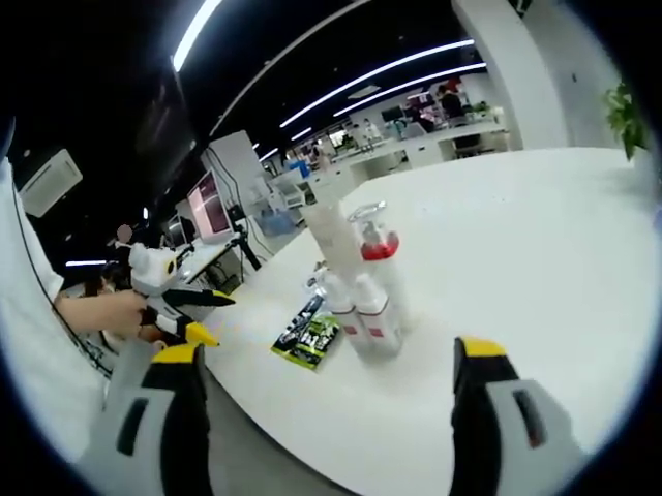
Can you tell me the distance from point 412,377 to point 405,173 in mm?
1040

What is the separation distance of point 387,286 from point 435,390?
5.02 inches

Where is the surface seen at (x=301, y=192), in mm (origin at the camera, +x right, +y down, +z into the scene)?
(-448, -885, 3449)

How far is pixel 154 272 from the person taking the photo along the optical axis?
24.6cm

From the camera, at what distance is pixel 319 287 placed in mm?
449

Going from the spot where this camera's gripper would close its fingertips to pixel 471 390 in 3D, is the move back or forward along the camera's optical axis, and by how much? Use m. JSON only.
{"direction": "back", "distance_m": 0.070}

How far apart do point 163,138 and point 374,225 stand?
745mm

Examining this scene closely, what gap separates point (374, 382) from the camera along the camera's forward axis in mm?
210

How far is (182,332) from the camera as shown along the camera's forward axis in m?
0.226

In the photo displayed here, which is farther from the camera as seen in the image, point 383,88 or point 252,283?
point 383,88

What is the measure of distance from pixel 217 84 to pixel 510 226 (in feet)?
12.186

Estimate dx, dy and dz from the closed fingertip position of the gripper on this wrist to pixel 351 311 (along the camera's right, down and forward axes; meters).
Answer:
(0.012, 0.013, 0.094)

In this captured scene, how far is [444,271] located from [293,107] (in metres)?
5.171

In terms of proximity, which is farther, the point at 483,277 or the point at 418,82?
the point at 418,82

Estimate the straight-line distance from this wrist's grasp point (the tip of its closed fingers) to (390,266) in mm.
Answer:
107

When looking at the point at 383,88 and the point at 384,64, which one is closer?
the point at 384,64

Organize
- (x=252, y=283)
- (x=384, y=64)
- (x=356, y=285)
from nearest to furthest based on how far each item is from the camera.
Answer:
(x=356, y=285), (x=252, y=283), (x=384, y=64)

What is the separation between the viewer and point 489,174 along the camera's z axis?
22.39 inches

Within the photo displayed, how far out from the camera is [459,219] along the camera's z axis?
1.406 feet

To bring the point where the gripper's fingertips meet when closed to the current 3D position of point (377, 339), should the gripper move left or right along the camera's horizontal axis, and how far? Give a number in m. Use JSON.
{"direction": "right", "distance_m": 0.043}

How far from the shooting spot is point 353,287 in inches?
8.24

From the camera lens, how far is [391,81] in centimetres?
391.3

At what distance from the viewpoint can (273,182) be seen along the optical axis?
3.707m

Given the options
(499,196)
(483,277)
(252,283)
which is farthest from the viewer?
(252,283)

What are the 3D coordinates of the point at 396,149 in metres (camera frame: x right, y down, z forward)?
(0.822, -1.188, 2.360)

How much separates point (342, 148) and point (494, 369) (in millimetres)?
5529

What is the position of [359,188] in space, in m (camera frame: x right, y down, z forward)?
(0.166, -0.318, 1.146)
